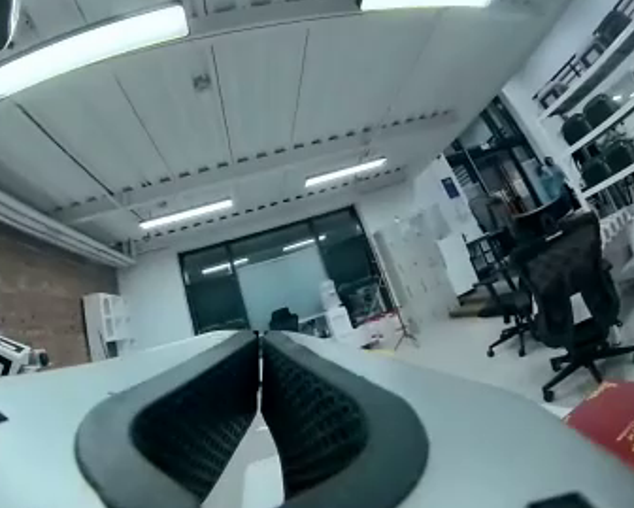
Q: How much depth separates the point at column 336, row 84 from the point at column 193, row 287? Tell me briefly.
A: 1.88 meters, approximately.
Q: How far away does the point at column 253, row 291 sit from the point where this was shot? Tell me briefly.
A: Close to 4.55 meters.
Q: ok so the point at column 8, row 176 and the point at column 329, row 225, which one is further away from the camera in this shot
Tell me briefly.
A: Farther: the point at column 329, row 225
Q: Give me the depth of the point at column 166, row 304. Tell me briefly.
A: It's roughly 4.17 meters from the lens.
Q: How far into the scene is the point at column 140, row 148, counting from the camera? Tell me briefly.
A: Roughly 2.29 meters from the viewpoint.
